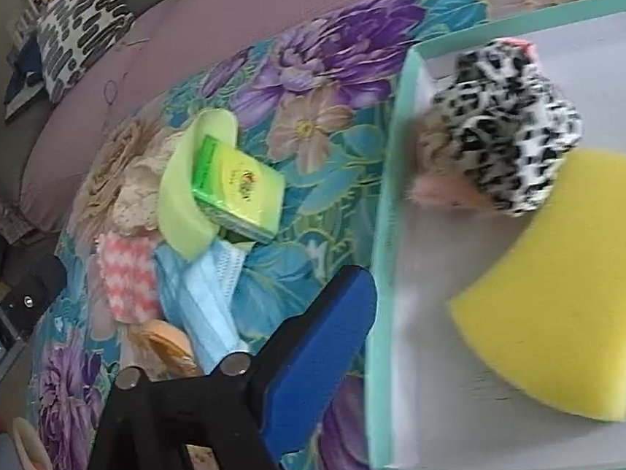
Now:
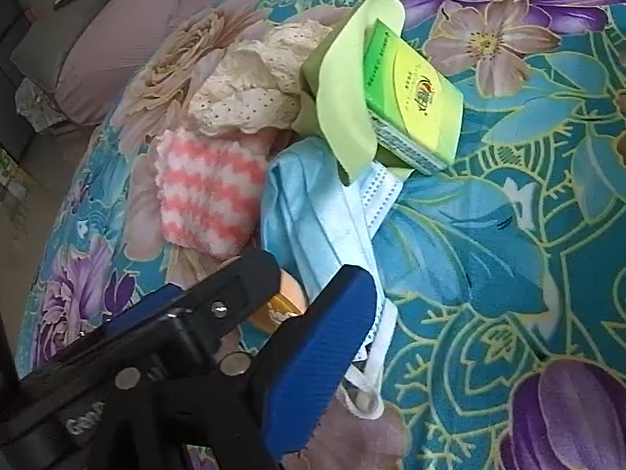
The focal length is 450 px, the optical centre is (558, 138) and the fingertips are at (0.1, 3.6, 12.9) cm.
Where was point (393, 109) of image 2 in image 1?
[223, 202]
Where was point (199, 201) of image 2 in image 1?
[130, 286]
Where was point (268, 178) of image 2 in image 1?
[155, 263]
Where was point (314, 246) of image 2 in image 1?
[188, 307]
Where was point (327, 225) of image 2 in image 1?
[192, 292]
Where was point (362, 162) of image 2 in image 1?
[204, 244]
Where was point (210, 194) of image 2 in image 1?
[135, 279]
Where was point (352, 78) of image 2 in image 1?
[183, 186]
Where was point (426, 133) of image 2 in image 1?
[251, 214]
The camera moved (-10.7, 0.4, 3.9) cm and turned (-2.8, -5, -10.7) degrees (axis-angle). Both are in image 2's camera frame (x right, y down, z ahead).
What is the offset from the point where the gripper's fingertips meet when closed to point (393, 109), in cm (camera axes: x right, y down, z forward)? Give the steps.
Match in image 1: (223, 202)
Lens distortion: too large to triangulate
Depth by eye ≈ 18.0 cm
Right of the camera ≈ -6.9 cm
Down from the camera ≈ -1.2 cm
From the fingertips = (right, down, depth) - fingertips = (-6.9, -1.2, 18.0) - (0.1, 3.6, 12.9) = (-7.0, -4.8, 5.1) cm
Would closing now pinch that exact spot? no
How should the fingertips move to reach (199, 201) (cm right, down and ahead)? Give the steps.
Match in image 1: (130, 286)
Lens distortion: too large to triangulate
Depth by eye ≈ 19.9 cm
Right of the camera ≈ -21.0 cm
Down from the camera ≈ 3.7 cm
From the fingertips = (right, down, depth) - fingertips = (-21.0, 3.7, 19.9) - (0.1, 3.6, 12.9) = (-21.1, 0.1, 7.0) cm
Would closing now pinch that exact spot? no
